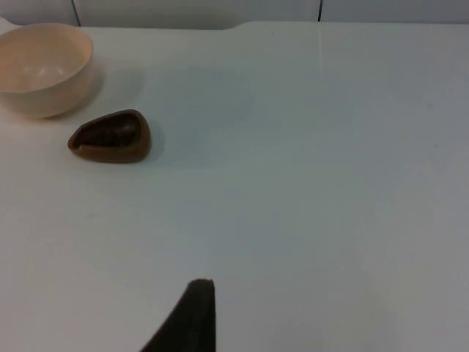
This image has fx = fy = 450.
Tell me how wide the cup at (111, 137) is.
61 millimeters
How far does the bowl at (40, 65) lie from the point of view of this shot?
626 millimeters
Along its longest axis, how long is the cup at (111, 137)?
92 millimeters
Give the depth of the cup at (111, 137) relative to the camera.
534 millimeters
How far would I have to move to get from the bowl at (40, 65) to the cup at (111, 137) in a straight line?
188 millimeters
